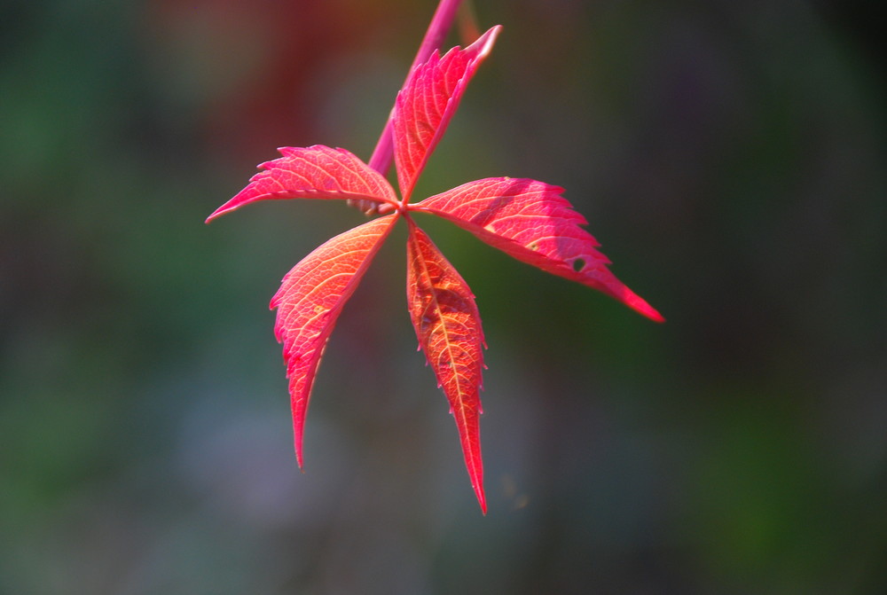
What is the longest dimension of the pink leaflet @ (449,341)?
Options: 60 mm | 34 mm
60 mm

